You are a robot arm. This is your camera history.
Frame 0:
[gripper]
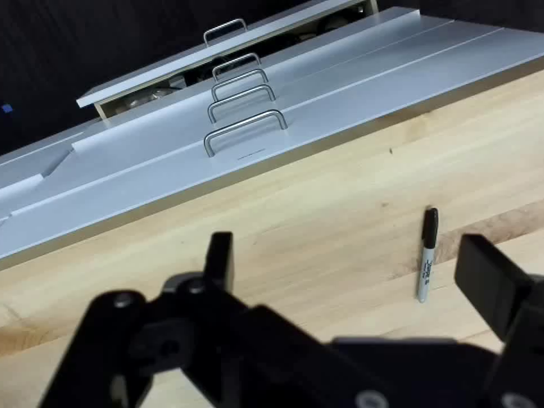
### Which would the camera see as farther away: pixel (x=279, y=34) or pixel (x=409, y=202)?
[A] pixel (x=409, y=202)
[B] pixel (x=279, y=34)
[B]

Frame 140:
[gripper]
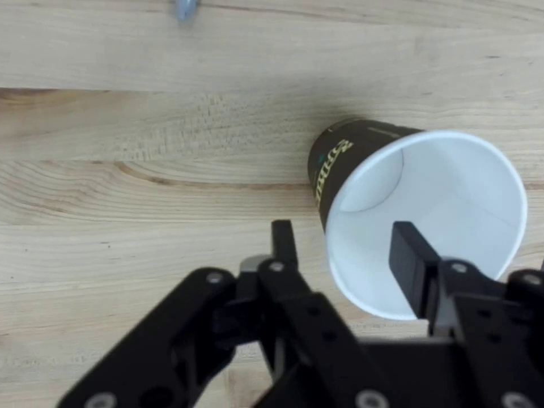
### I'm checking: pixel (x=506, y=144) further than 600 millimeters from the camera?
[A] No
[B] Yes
[A]

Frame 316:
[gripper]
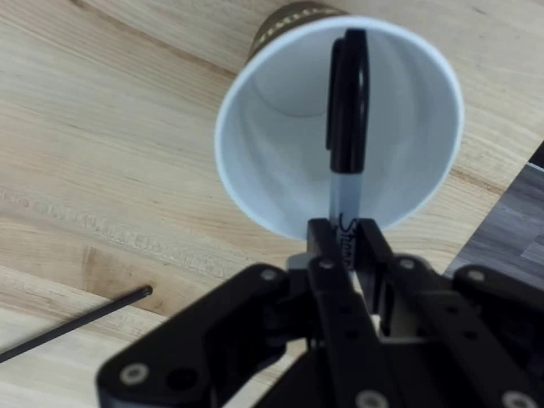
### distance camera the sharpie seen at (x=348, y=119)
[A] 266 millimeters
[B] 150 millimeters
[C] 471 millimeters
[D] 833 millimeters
[B]

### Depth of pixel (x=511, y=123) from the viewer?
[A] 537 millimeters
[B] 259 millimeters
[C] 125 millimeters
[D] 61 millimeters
[B]

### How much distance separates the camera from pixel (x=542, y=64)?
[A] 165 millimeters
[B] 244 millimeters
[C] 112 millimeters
[B]

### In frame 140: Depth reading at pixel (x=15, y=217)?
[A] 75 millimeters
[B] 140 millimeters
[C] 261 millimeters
[C]

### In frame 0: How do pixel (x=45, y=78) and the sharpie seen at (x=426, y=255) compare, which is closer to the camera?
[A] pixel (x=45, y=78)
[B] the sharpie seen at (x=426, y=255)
[B]

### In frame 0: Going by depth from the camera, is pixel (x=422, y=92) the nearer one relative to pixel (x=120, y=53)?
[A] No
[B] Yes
[B]

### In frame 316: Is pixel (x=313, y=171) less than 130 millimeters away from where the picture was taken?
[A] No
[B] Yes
[A]

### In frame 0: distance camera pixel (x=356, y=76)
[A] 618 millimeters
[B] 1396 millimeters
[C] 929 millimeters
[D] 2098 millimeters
[A]

